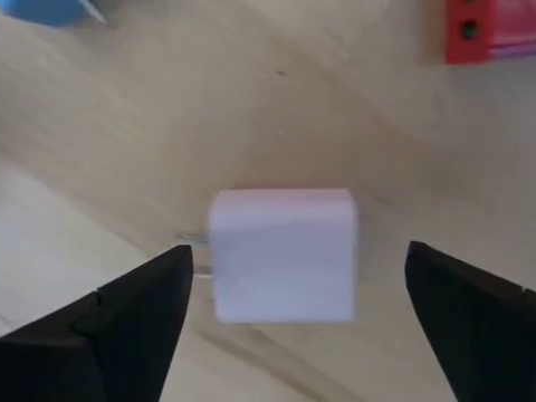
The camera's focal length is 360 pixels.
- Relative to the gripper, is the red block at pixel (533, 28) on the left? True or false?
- false
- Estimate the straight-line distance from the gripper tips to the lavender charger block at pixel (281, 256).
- 0.8cm
